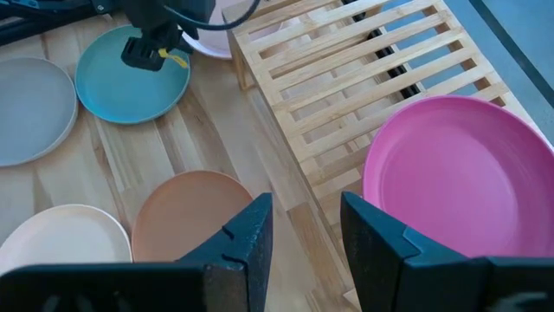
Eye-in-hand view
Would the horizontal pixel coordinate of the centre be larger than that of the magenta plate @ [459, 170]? no
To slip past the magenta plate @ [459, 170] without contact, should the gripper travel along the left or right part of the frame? left
